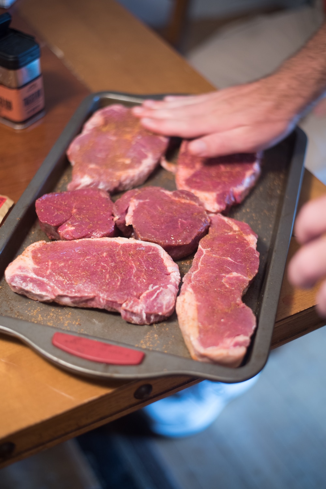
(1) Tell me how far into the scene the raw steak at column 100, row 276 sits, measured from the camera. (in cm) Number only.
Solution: 74.3
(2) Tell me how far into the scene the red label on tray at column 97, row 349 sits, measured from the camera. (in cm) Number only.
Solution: 66.7
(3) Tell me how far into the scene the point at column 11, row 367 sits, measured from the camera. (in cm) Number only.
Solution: 69.5
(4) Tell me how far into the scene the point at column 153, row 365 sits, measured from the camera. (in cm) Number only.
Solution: 66.0
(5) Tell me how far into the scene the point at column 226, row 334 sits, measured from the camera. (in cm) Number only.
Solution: 70.3
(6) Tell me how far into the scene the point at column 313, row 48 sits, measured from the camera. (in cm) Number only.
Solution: 99.1
